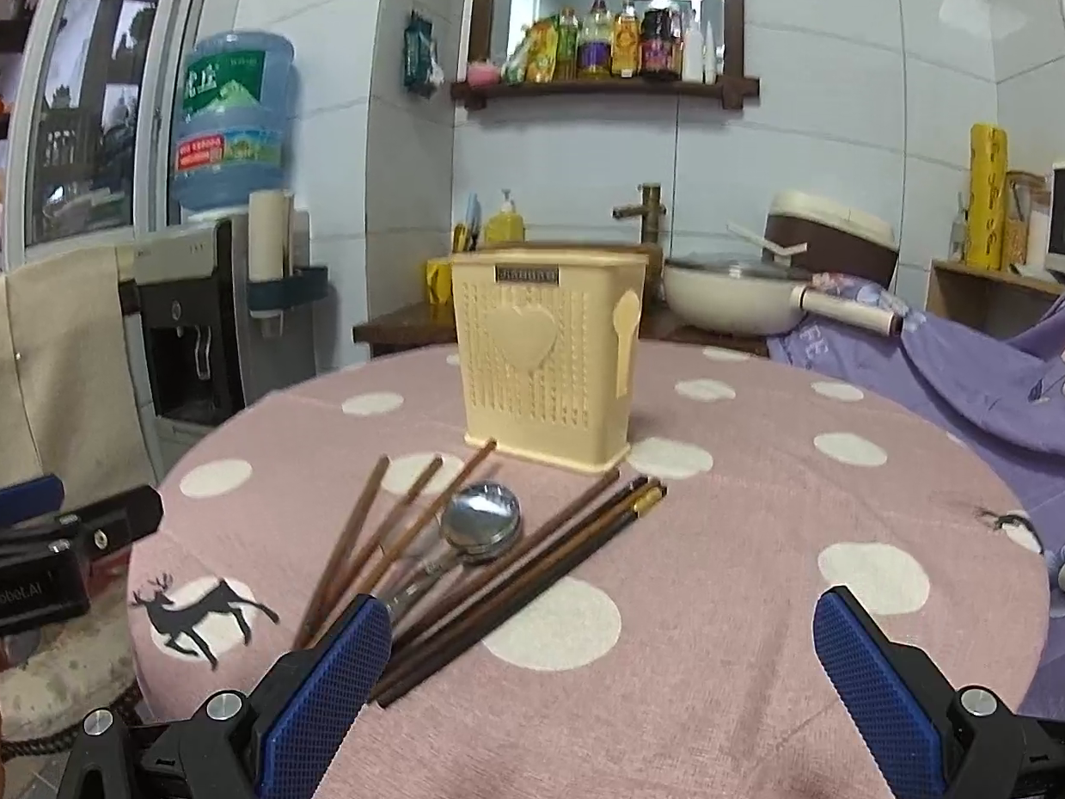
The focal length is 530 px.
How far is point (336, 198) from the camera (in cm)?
93.5
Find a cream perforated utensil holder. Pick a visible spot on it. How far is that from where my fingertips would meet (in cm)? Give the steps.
Where the fingertips would meet: pixel (608, 589), depth ≈ 12.9 cm
Cream perforated utensil holder: pixel (544, 320), depth ≈ 36.4 cm
Ahead = object depth − fingertip depth = 36.4 − 12.9 = 23.5 cm
Right of the fingertips ≈ -4.3 cm
Down from the fingertips ≈ -12.3 cm
Straight-line distance = √(ahead² + right² + down²) = √(23.5² + (-4.3)² + (-12.3)²) = 26.9 cm
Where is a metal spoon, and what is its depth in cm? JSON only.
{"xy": [482, 518], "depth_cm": 29.7}
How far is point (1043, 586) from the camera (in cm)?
24.7
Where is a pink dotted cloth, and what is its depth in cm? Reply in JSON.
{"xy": [654, 770], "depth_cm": 16.6}
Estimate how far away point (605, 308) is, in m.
0.345
